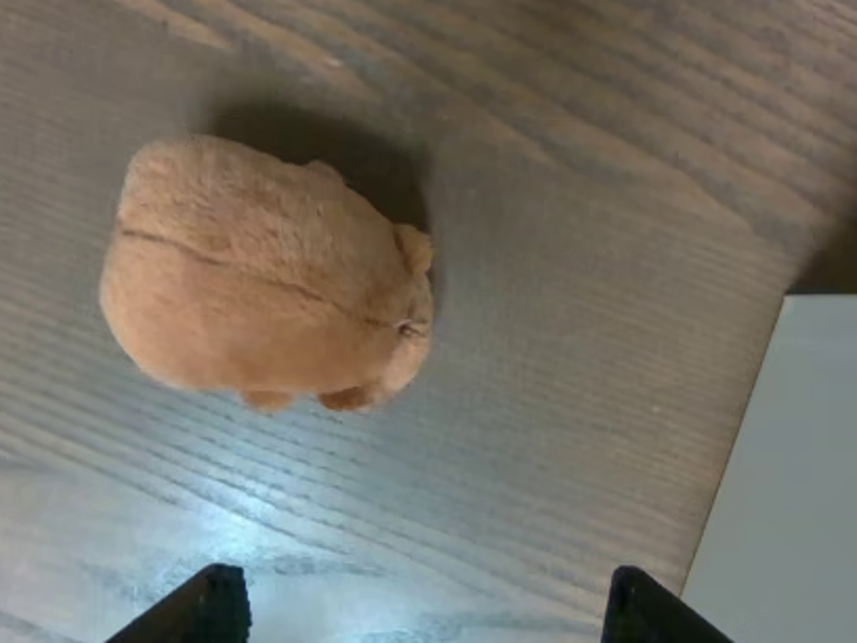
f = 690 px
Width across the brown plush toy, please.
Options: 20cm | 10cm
10cm
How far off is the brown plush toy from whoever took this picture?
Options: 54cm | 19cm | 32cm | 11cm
19cm
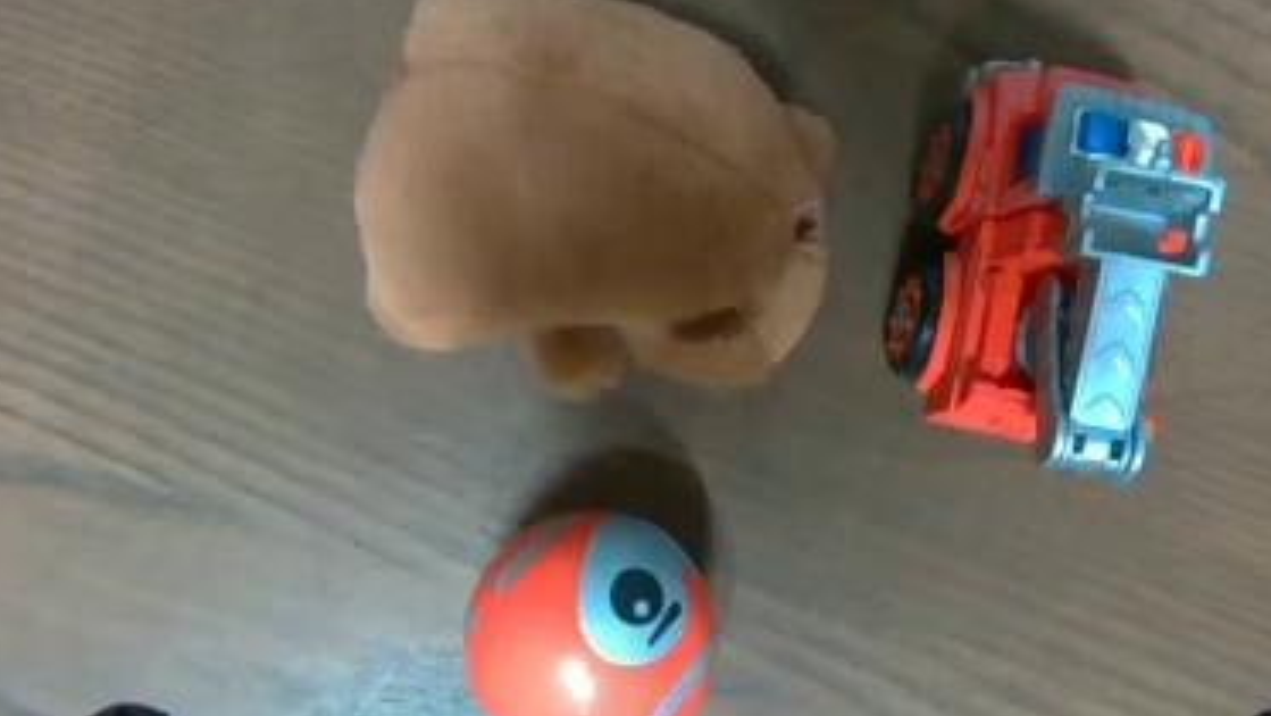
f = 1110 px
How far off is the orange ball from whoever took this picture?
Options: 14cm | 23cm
23cm
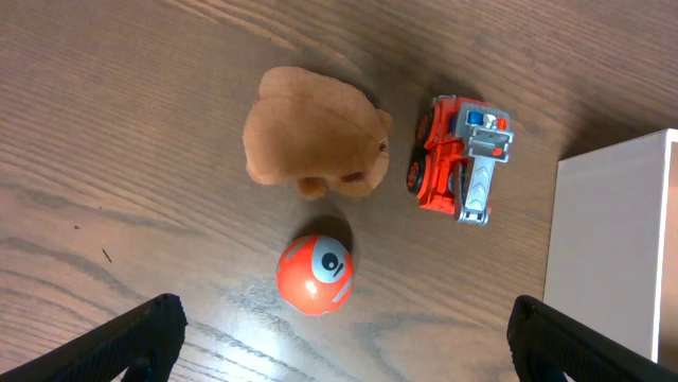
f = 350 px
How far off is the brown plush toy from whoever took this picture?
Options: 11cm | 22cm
22cm
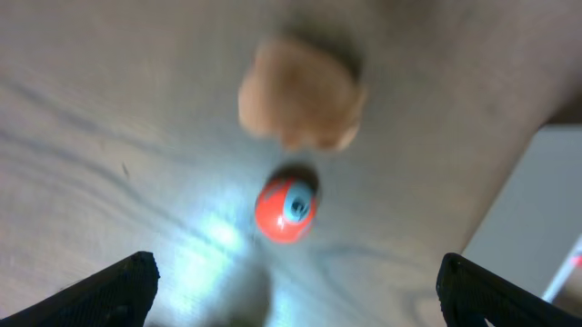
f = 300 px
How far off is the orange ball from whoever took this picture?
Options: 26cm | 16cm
26cm
